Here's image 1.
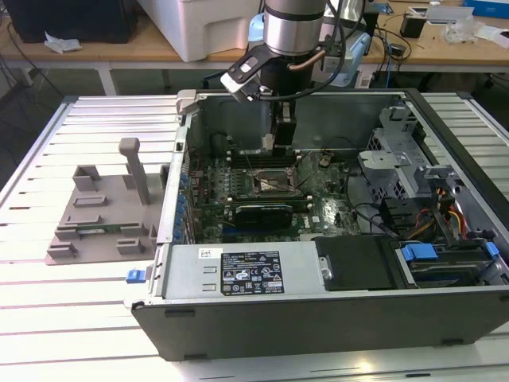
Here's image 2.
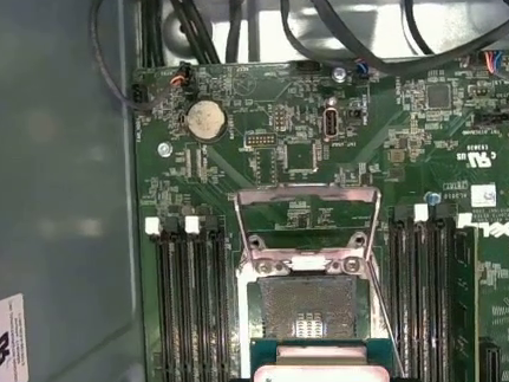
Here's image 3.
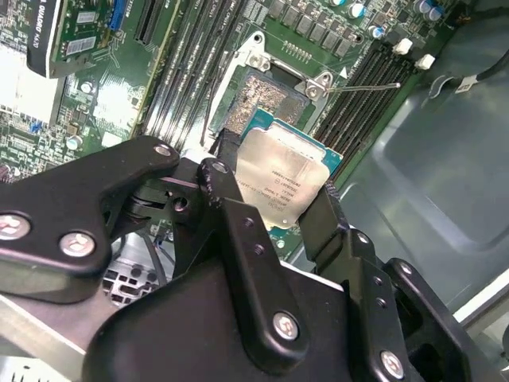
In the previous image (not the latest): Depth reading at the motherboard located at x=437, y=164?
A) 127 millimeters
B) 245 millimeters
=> B
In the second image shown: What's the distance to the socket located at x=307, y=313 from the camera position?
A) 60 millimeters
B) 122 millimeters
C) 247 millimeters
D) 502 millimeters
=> C
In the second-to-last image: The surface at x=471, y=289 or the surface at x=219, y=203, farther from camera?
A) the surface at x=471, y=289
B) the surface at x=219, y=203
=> B
